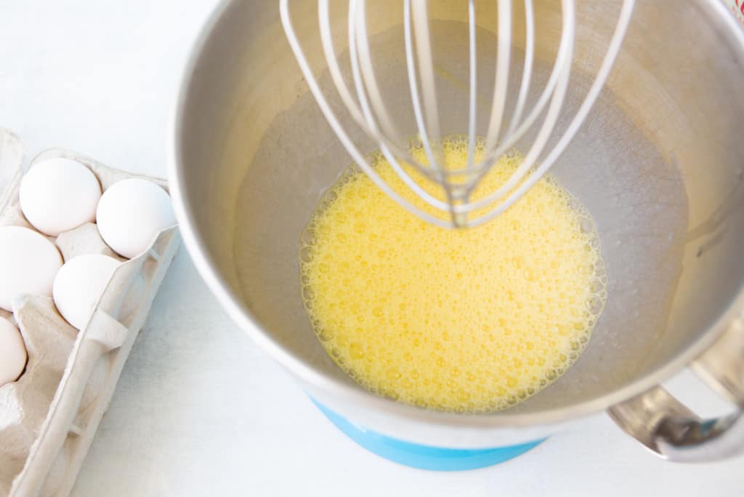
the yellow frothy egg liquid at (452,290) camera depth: 19.3 inches
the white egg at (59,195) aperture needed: 1.7 inches
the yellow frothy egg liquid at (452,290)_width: 5.6 inches
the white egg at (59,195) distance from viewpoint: 19.0 inches
